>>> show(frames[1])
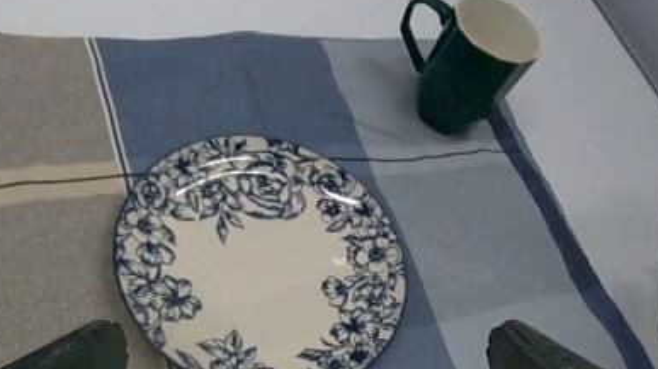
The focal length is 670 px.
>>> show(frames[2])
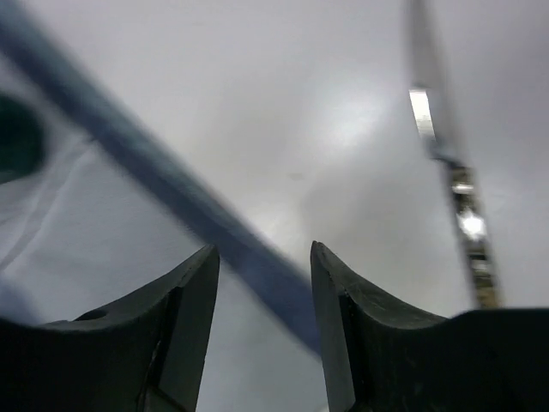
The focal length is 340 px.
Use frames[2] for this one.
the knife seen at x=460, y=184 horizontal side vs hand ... Right
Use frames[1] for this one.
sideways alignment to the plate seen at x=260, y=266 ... 5 cm to the left
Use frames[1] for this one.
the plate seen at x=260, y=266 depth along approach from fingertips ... 23 cm
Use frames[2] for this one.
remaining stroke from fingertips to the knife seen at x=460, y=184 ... 6 cm
